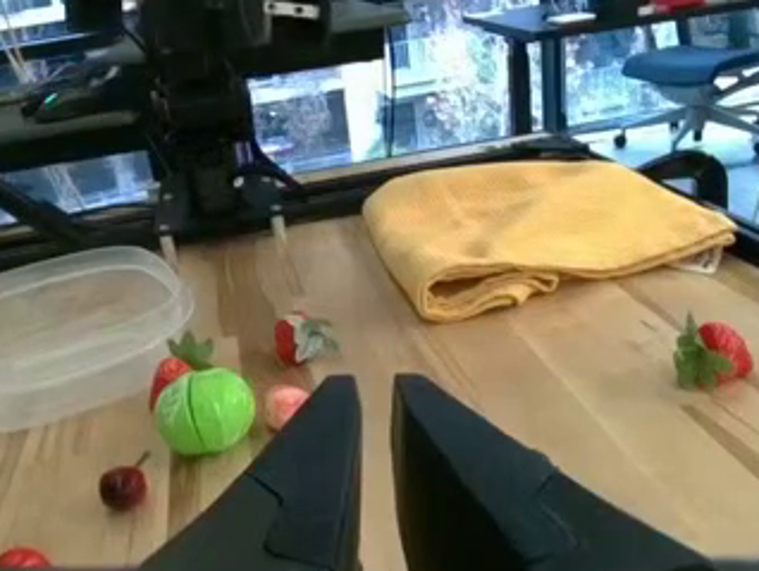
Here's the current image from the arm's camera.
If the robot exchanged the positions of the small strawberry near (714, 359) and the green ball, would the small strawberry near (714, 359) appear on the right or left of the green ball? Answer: Left.
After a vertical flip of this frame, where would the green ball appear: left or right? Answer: Left.
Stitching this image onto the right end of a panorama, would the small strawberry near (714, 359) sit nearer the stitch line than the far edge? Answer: No.
